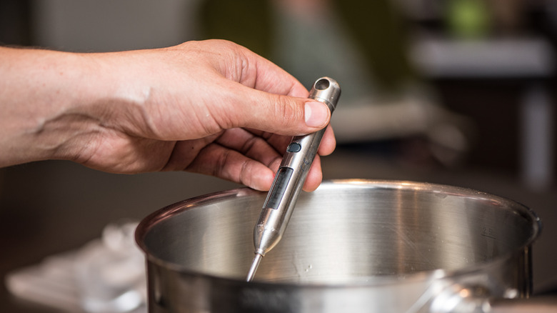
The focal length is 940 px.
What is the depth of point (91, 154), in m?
0.72
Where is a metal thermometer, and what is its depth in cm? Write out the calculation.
Pixel: (290, 179)
Endpoints: (248, 280), (330, 78)
Size in the image = √((330 - 248)² + (280 - 78)²) = 218 px
Physical size ≈ 14.2 cm
Depth = focal length × physical size / size in the image = 940 × 14.2 / 218 = 61.2 cm
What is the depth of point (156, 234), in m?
0.57
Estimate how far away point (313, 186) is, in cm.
62.6
